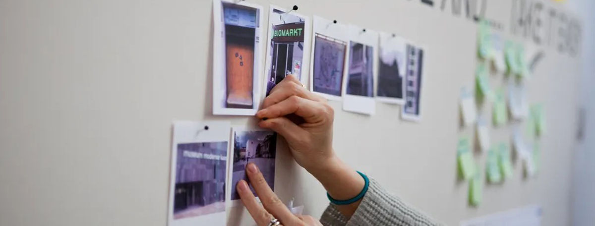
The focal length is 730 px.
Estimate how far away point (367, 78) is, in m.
1.113
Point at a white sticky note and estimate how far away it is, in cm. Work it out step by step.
Position in the image: (467, 106)
Endpoints: (465, 88), (470, 124)
Apparent span = √((470 - 465)² + (124 - 88)²) = 36 px
Actual span ≈ 6.8 cm
Distance = focal length · actual span / apparent span = 730 · 6.8 / 36 = 137.9 cm
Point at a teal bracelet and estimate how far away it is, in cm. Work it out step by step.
Position in the image: (354, 198)
Endpoints: (334, 204), (369, 182)
Apparent span = √((369 - 334)² + (204 - 182)²) = 41 px
Actual span ≈ 5.8 cm
Distance = focal length · actual span / apparent span = 730 · 5.8 / 41 = 103.3 cm
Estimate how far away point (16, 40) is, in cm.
77.9
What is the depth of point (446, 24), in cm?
129.4
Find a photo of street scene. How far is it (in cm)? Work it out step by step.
Position in the image: (200, 179)
Endpoints: (193, 216), (207, 142)
Apparent span = √((207 - 193)² + (216 - 142)²) = 75 px
Actual span ≈ 9.6 cm
Distance = focal length · actual span / apparent span = 730 · 9.6 / 75 = 93.4 cm
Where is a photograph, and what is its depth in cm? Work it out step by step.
Position in the image: (285, 46)
Endpoints: (267, 95), (291, 12)
Apparent span = √((291 - 267)² + (95 - 12)²) = 86 px
Actual span ≈ 11.9 cm
Distance = focal length · actual span / apparent span = 730 · 11.9 / 86 = 101.0 cm
